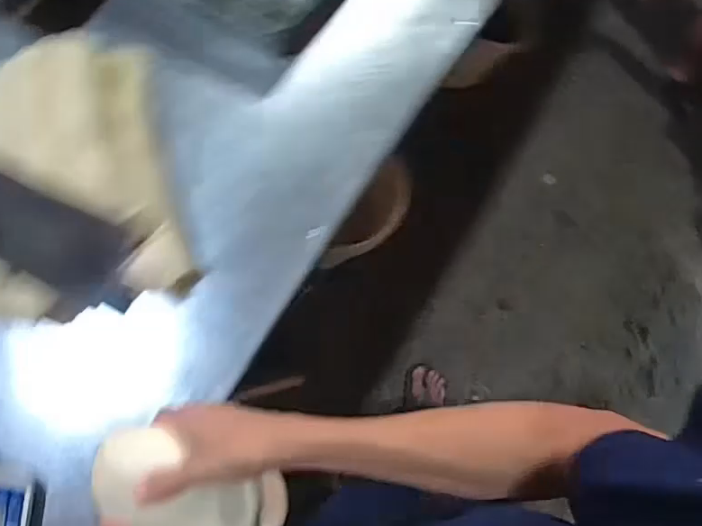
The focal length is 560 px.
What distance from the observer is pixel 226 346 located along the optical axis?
2.115ft

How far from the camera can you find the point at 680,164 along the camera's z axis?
1.679 meters

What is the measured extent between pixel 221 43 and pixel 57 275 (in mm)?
373

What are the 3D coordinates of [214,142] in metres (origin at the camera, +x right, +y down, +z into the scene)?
(-0.172, -0.155, 0.679)

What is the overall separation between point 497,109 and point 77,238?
1.420m

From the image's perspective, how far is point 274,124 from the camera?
27.46 inches

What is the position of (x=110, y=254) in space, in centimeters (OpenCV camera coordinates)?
(-26.2, -1.3, 56.5)

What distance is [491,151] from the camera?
1.653 m

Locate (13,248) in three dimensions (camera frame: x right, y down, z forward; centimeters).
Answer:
(-36.8, -2.4, 52.5)

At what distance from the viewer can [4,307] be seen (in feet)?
1.779

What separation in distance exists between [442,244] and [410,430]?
4.126 feet

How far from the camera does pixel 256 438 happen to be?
1.329 ft

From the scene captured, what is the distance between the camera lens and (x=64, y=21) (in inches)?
24.83

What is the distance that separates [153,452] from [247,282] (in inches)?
10.33

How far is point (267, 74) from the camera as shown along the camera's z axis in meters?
0.703

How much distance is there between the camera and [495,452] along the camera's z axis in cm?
36.7
